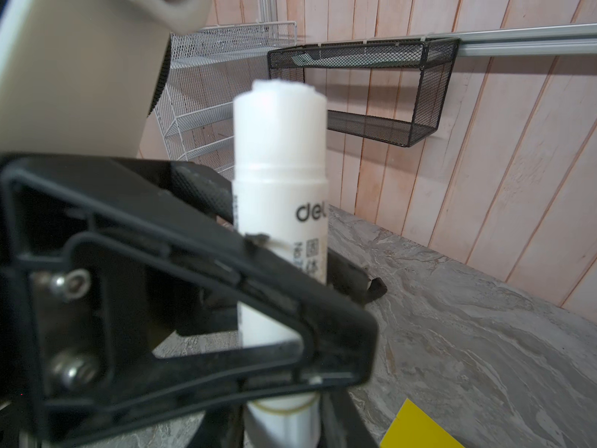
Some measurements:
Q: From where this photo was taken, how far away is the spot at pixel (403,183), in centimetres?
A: 60.6 centimetres.
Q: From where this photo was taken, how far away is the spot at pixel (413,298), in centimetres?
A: 49.5 centimetres.
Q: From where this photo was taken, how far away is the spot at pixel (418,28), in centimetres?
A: 46.8 centimetres.
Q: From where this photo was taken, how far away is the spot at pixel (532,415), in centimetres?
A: 35.2 centimetres.
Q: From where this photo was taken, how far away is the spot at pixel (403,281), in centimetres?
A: 52.8 centimetres.
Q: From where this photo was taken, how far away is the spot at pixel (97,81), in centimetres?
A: 7.1 centimetres.
